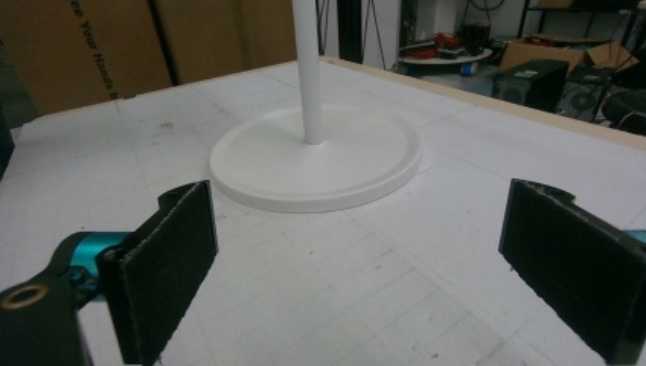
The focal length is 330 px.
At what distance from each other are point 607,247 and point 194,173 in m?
0.317

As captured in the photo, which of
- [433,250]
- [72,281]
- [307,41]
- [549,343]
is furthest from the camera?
[307,41]

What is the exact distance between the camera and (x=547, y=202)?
0.078 m

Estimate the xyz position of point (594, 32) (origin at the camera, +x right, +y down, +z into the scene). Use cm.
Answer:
(232.8, -128.0, 281.2)

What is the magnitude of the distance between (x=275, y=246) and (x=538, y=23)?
379.4cm

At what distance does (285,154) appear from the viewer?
31.6cm

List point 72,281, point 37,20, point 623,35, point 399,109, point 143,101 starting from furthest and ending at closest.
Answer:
point 623,35, point 37,20, point 143,101, point 399,109, point 72,281

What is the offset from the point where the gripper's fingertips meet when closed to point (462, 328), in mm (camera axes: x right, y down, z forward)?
(60, 66, 50)

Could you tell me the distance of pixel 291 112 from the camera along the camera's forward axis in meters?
0.411

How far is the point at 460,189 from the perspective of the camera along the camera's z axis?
26.4cm

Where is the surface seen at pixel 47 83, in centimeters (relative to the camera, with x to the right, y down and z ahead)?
(-126.7, -45.9, 151.7)

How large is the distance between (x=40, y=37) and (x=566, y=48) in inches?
125.11

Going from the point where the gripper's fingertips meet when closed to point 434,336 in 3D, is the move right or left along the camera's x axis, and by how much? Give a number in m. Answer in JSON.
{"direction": "right", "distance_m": 0.046}

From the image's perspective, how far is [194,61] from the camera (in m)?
1.781

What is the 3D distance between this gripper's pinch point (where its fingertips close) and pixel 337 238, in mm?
118

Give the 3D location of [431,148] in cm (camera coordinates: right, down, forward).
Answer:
(10.8, -3.4, 32.8)

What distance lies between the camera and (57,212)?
280 mm

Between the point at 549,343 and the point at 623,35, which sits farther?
the point at 623,35

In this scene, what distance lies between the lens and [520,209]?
0.290 feet

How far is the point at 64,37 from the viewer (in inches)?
58.54

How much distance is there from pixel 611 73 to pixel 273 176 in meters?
1.898

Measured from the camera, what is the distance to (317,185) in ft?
0.873

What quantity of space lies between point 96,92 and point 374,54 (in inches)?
66.45

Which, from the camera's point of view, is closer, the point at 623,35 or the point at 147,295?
the point at 147,295

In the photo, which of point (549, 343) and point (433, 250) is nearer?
point (549, 343)

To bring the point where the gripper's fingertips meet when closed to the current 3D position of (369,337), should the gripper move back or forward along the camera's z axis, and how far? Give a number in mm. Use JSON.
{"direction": "forward", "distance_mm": 50}

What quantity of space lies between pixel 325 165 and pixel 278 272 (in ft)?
0.384
